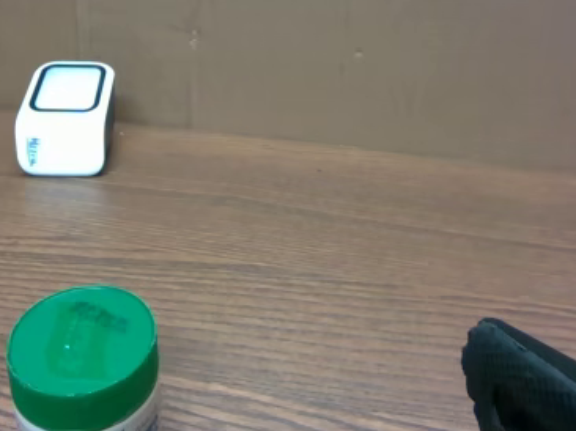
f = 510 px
**Relative to the jar, is a rightward gripper move in the camera view a move away from or toward it?**
away from

**In a y-up frame laid over the photo, is the y component of the offset vector from the white barcode scanner toward the jar negative or positive?**
negative

**Pulled directly away from the camera, would the white barcode scanner lead the way ahead of the jar?**
yes

**To slip past the white barcode scanner without contact, should the gripper travel along the right or left part of the frame?**
right

**Which way should a virtual pan shift the view, right or left, so that the white barcode scanner drifts toward the centre?**
left

